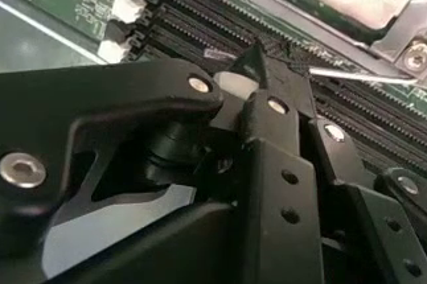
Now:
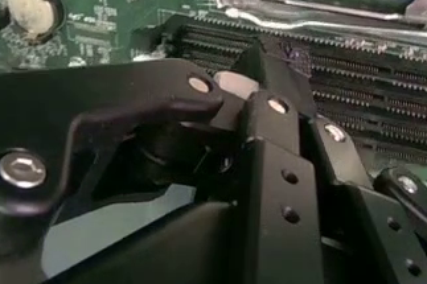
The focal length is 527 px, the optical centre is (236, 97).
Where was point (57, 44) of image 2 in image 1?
out of view
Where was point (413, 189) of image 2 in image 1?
on the gripper
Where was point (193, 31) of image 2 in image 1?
out of view
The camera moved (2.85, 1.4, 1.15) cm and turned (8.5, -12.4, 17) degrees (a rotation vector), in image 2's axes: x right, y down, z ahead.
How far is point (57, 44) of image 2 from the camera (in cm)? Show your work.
In image 1: out of view, so can't triangulate
Depth by eye ~ 20.9 cm
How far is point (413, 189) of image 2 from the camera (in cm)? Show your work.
In image 1: it moves with the camera, so can't triangulate
Depth by eye ~ 11.6 cm
